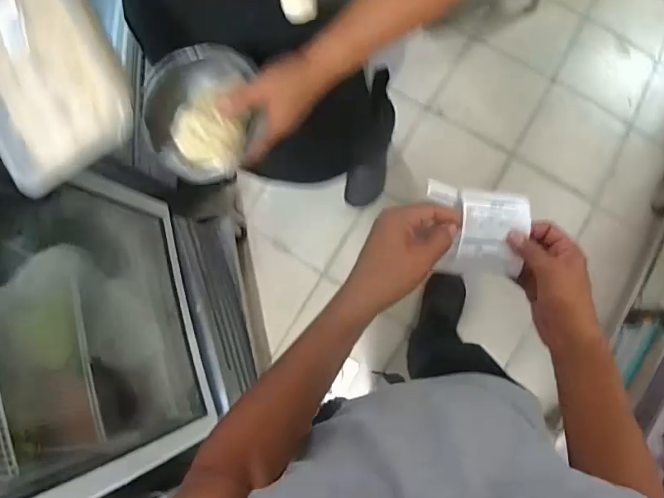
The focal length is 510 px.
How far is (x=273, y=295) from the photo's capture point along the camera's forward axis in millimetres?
1541

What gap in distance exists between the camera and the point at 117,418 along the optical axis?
980mm

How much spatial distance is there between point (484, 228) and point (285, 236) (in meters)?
1.072

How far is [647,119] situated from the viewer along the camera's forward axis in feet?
4.530

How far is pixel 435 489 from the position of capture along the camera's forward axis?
28.0 centimetres

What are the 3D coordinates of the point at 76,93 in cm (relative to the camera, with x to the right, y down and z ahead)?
(-24.0, -13.8, 41.2)

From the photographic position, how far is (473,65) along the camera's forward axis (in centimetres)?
149.4

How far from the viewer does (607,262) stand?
1.393 m

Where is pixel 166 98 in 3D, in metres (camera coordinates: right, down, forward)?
(-0.191, -0.166, 0.537)

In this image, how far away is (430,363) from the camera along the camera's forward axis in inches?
45.40

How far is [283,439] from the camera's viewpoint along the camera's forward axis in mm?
461

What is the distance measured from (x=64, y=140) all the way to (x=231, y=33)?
0.698 ft

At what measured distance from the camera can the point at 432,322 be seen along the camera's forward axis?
4.112 ft

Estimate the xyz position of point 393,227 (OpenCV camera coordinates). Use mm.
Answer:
(56, -20, 463)
